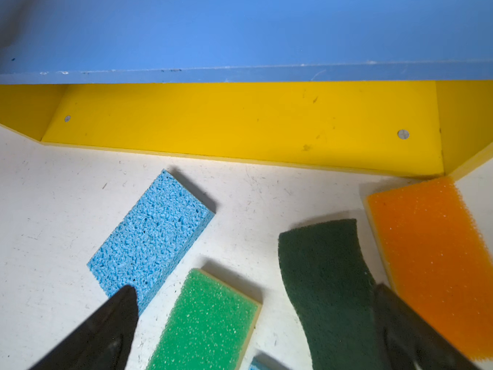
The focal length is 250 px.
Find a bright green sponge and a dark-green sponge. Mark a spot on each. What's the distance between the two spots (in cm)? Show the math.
Bright green sponge: pixel (203, 343), depth ≈ 19.9 cm
Dark-green sponge: pixel (327, 279), depth ≈ 19.0 cm
Difference across the image ≈ 11.1 cm
Depth difference = 19.9 − 19.0 = 0.9 cm
Straight-line distance = √(difference across the image² + depth difference²) = √(11.1² + 0.9²) = 11.1 cm
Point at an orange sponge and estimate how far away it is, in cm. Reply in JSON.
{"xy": [442, 270], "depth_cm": 18.0}
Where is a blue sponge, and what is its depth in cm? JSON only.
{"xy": [140, 255], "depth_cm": 24.6}
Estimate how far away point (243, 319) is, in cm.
19.9
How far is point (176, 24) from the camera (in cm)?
15.9
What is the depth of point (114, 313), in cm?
8.0
